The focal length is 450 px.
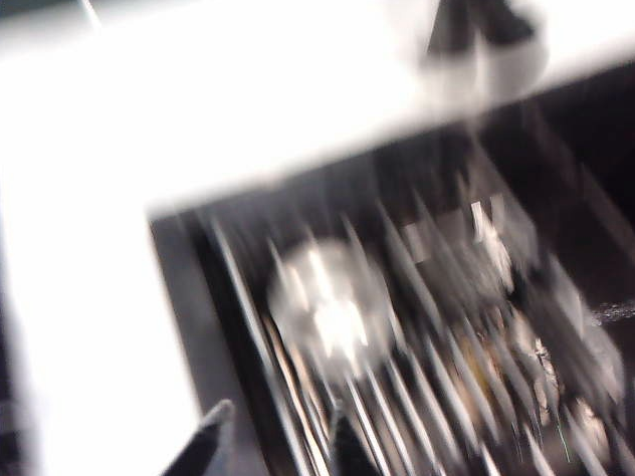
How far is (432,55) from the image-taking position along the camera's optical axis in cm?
36.6

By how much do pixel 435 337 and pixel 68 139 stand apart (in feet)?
0.988

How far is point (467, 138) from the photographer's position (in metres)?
0.330

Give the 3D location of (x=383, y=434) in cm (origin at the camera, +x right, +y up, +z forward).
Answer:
(4.4, -13.1, 30.4)

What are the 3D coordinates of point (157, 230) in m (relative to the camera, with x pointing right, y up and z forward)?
(-0.102, 0.005, 0.292)

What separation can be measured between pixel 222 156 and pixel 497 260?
22.0 centimetres

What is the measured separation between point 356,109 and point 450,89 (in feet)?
0.245

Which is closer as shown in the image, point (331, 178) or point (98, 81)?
point (331, 178)

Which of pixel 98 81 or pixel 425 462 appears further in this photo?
pixel 98 81

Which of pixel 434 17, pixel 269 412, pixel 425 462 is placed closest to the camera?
pixel 269 412

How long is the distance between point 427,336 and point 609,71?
25.9 cm

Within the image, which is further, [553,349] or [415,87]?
[415,87]

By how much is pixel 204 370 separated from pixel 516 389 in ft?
0.696

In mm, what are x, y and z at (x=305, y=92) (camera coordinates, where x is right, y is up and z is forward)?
(-9, 112, 352)

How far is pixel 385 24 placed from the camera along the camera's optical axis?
1.252ft

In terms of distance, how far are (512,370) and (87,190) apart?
1.047 feet

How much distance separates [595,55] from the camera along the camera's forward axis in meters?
0.359

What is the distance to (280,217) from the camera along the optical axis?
33.8 centimetres

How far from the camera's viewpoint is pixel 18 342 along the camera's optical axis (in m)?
0.267

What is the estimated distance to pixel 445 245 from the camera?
362mm

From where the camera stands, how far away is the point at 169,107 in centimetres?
34.6

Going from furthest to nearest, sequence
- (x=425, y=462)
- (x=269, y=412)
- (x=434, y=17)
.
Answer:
(x=434, y=17), (x=425, y=462), (x=269, y=412)

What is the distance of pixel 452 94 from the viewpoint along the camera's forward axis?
34.4cm
